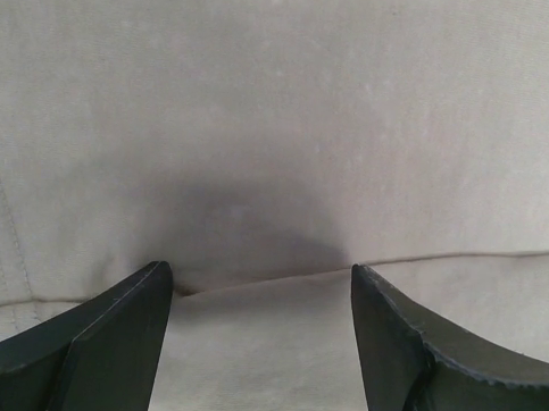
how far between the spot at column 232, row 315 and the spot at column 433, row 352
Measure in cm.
about 9 cm
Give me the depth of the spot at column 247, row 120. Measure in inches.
about 5 in
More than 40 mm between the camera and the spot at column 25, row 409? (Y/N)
Y
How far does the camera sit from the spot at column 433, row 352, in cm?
about 8 cm
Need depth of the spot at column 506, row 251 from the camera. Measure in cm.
about 17 cm
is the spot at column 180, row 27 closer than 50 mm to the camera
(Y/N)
N
